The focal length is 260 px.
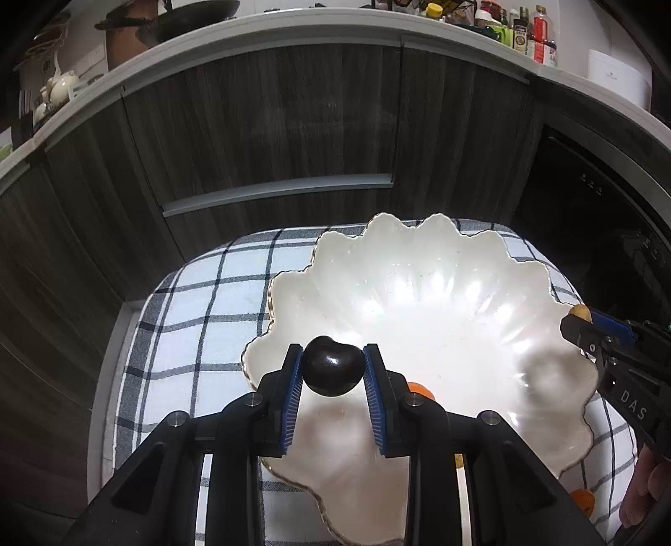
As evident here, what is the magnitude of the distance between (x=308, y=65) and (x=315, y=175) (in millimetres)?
254

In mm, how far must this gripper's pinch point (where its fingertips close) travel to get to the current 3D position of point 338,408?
80

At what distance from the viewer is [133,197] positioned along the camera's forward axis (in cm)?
48.4

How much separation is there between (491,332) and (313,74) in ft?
1.673

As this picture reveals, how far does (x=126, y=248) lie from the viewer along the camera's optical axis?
593mm

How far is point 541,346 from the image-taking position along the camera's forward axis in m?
0.182

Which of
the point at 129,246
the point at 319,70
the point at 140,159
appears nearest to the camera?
the point at 319,70

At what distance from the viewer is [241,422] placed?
6.3 cm

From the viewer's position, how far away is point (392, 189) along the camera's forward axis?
1.924 ft

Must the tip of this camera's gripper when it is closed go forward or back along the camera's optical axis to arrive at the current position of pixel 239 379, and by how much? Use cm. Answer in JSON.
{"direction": "forward", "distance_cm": 7.5}

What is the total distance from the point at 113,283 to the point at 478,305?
1.038 metres

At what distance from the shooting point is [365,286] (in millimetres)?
244

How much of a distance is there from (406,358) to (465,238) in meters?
0.137

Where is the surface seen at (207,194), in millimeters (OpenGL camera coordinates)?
(-297, 219, -536)

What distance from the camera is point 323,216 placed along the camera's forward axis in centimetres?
62.4

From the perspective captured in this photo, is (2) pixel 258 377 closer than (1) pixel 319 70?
Yes

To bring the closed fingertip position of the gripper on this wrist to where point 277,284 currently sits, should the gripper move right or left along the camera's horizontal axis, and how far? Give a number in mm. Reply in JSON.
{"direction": "left", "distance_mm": 40}

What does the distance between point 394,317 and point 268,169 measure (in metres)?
0.446

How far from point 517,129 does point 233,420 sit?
781mm

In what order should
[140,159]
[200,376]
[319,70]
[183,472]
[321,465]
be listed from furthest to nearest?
[140,159]
[319,70]
[200,376]
[321,465]
[183,472]

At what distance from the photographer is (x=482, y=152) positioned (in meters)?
0.509

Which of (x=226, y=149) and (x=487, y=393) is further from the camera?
(x=226, y=149)

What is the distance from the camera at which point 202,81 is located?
333mm

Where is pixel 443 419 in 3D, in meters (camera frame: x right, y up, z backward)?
(0.032, -0.039, -0.062)

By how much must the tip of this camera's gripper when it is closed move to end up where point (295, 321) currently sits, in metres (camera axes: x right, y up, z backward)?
(-0.028, 0.007, -0.067)

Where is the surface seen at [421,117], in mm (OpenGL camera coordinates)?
(194, 365, -447)
